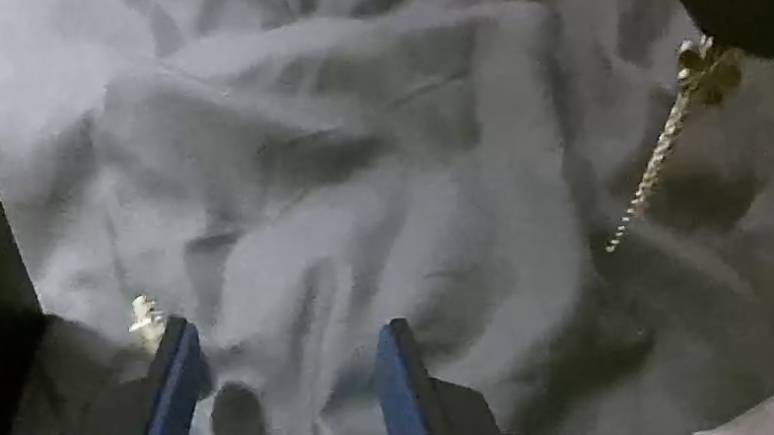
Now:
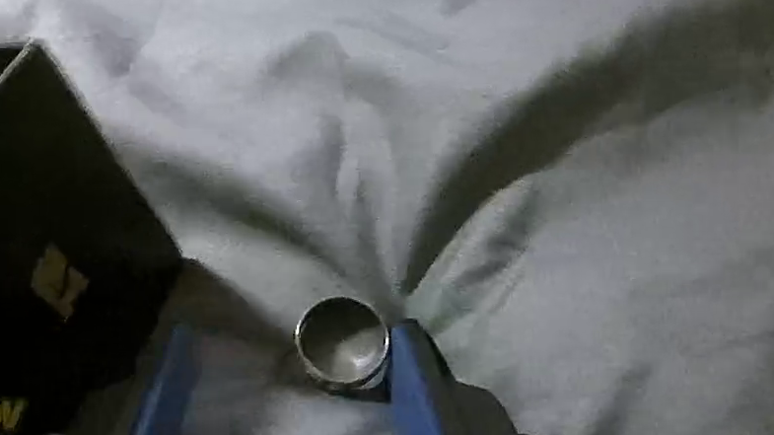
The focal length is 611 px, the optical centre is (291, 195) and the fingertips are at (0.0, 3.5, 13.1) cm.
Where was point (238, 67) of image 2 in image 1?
out of view
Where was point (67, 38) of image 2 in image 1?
out of view
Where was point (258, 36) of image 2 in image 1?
[1, 71]
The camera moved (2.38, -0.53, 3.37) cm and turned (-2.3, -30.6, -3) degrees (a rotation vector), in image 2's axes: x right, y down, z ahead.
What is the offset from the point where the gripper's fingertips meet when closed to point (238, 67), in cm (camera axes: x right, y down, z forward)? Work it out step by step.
Match in image 1: out of view, so can't triangulate
Depth ≈ 14.1 cm
Right of the camera = (x - centre x) × depth / focal length = (238 - 291) × 14.1 / 611 = -1.2 cm
Down from the camera = (y - centre y) × depth / focal length = (67 - 195) × 14.1 / 611 = -3.0 cm
From the fingertips = (right, down, depth) - fingertips = (-1.2, -3.0, 14.1) - (0.0, 3.5, 13.1) = (-1.2, -6.5, 1.0) cm
Between the fingers? no
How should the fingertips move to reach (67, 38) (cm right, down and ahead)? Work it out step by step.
Match in image 1: out of view, so can't triangulate
Depth ≈ 17.2 cm
Right of the camera ≈ -6.8 cm
Down from the camera ≈ -4.7 cm
From the fingertips = (right, down, depth) - fingertips = (-6.8, -4.7, 17.2) - (0.0, 3.5, 13.1) = (-6.8, -8.2, 4.1) cm
Between the fingers? no
